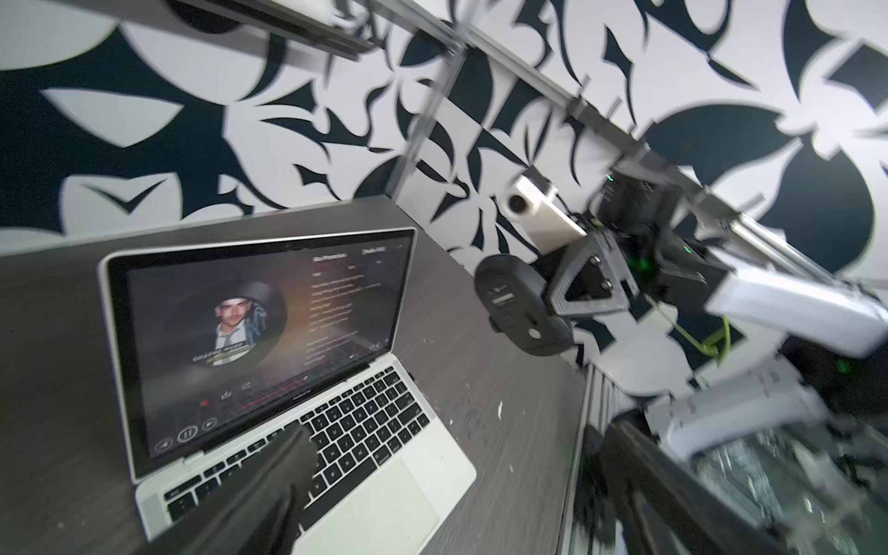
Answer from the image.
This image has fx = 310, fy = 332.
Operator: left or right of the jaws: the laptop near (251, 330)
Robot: Left
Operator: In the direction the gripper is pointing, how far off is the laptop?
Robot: 7.1 inches
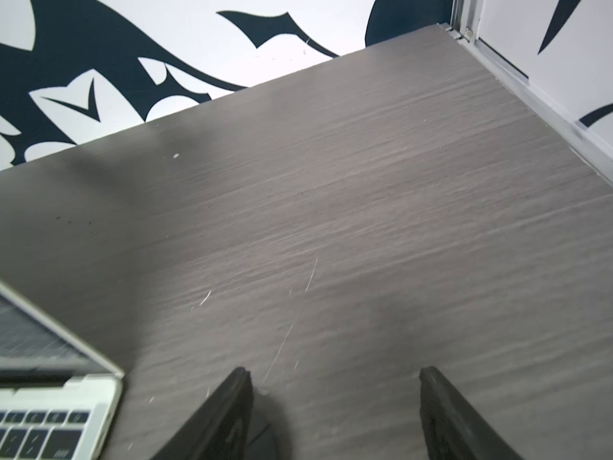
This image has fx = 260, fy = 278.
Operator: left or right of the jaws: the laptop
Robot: Left
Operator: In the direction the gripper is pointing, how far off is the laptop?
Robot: 2.3 inches
